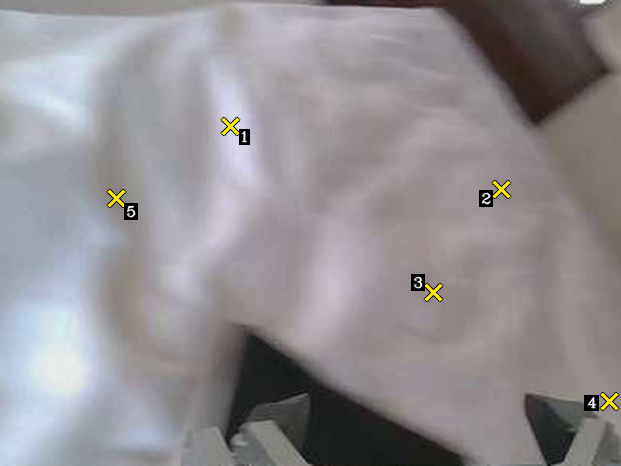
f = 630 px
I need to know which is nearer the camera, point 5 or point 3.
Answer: The closer one is point 5.
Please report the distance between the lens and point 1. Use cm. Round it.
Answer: 45 cm.
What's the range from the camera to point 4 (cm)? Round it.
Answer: The camera is 73 cm from point 4.
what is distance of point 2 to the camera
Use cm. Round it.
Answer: Roughly 89 cm.
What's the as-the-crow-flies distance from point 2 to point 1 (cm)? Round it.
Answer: Somewhere around 55 cm.
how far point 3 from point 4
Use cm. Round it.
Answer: Roughly 37 cm in a straight line.
